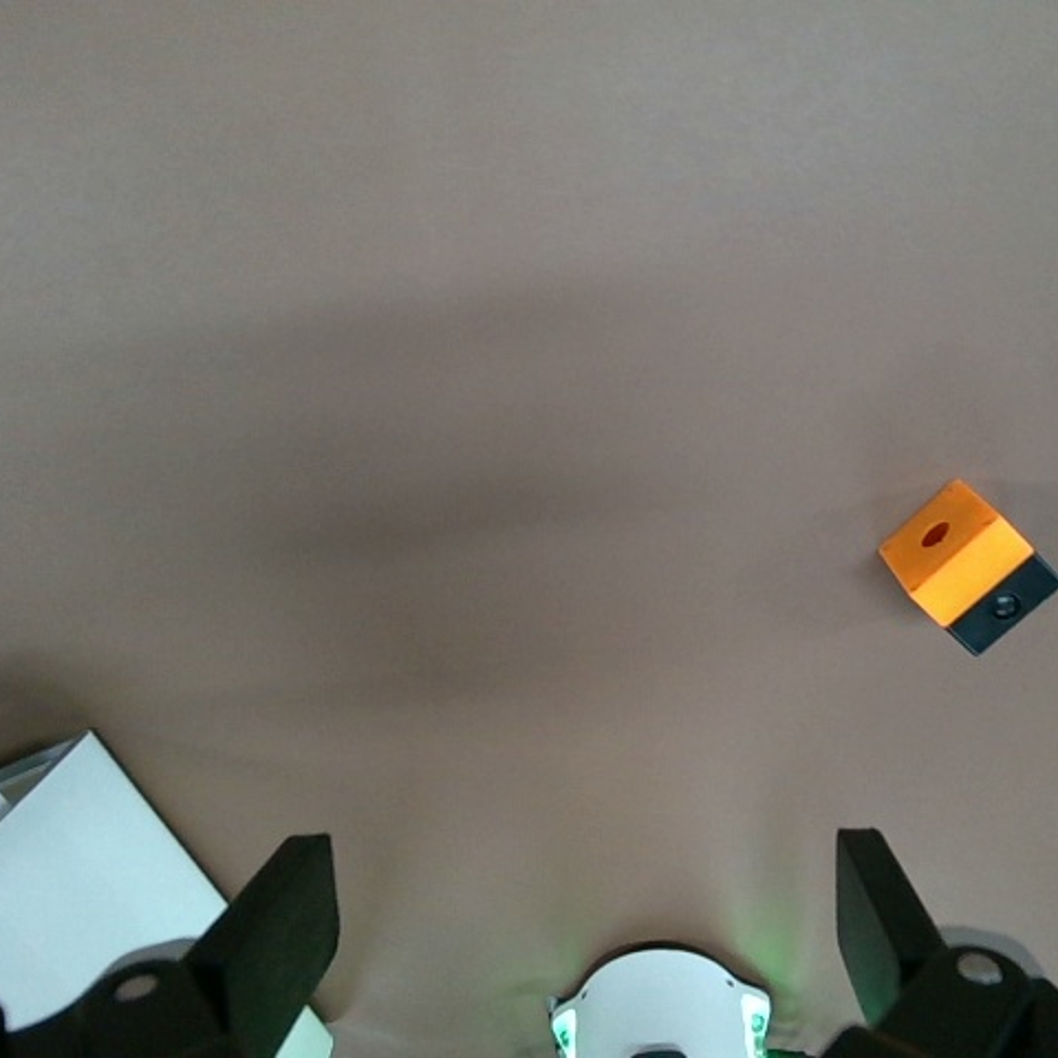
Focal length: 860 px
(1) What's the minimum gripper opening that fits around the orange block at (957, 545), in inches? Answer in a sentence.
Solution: The physical width of the orange block at (957, 545) comes out to 2.7 inches.
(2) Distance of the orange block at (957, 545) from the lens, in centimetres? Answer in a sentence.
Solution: In this image, the depth of the orange block at (957, 545) is roughly 51.3 centimetres.
